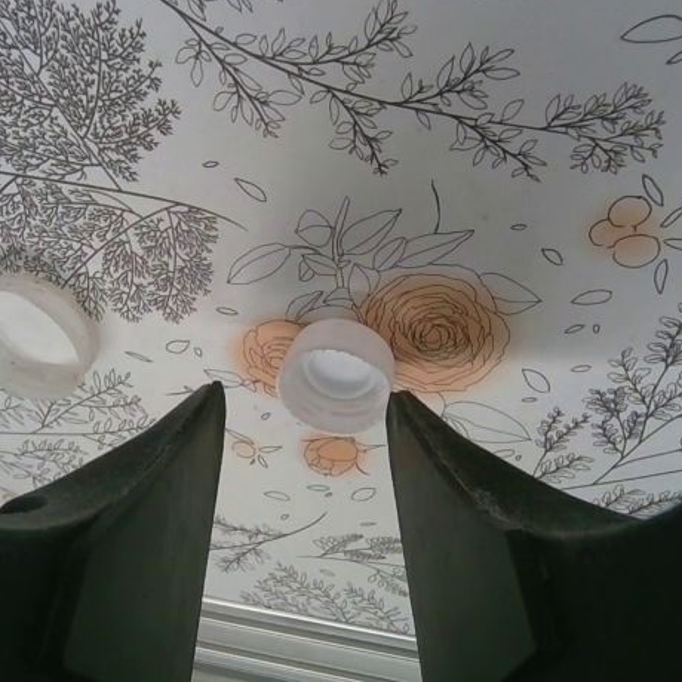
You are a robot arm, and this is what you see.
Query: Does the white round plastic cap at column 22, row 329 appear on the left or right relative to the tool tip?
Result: The answer is left.
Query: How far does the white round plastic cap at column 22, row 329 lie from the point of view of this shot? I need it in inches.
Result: The camera is 6.9 inches from the white round plastic cap at column 22, row 329.
